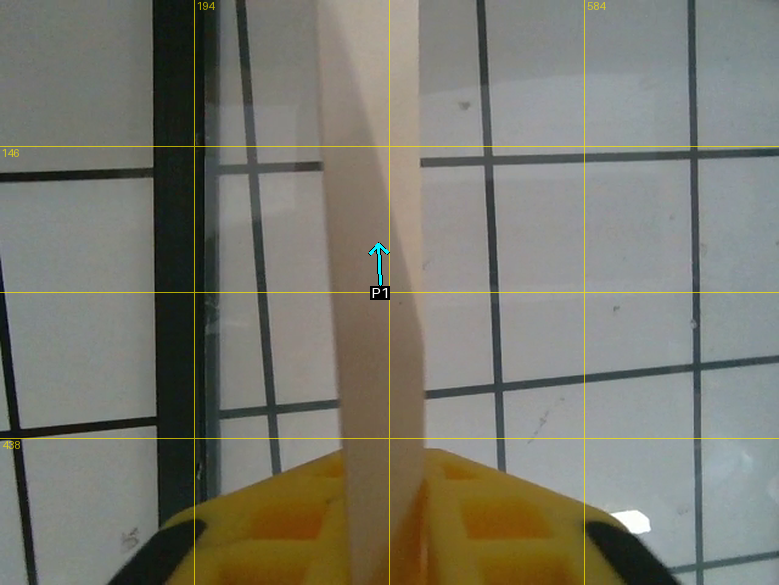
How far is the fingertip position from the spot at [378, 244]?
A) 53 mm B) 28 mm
A
